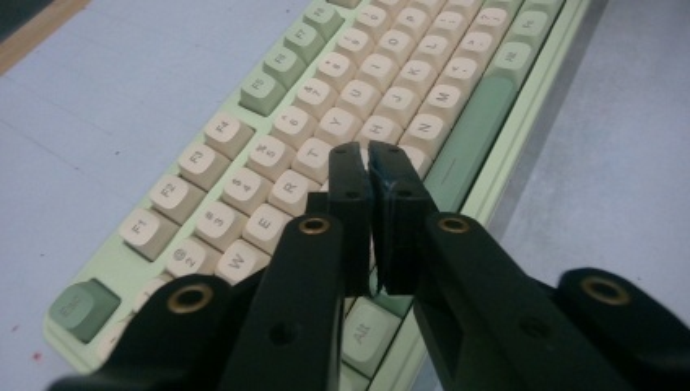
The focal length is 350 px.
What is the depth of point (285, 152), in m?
0.158
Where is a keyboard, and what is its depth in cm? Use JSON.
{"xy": [422, 75], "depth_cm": 16.9}
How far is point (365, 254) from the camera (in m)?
0.086
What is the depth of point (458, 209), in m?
0.144
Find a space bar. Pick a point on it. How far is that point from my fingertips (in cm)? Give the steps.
Where the fingertips would meet: at (361, 180), depth ≈ 10.8 cm
Space bar: at (449, 181), depth ≈ 14.2 cm
Forward = object depth - fingertip depth = 14.2 - 10.8 = 3.4 cm
Right of the fingertips ≈ 3.7 cm
Down from the fingertips ≈ -0.1 cm
Total distance = sqrt(forward^2 + right^2 + down^2) = sqrt(3.4^2 + 3.7^2 + (-0.1)^2) = 5.0 cm
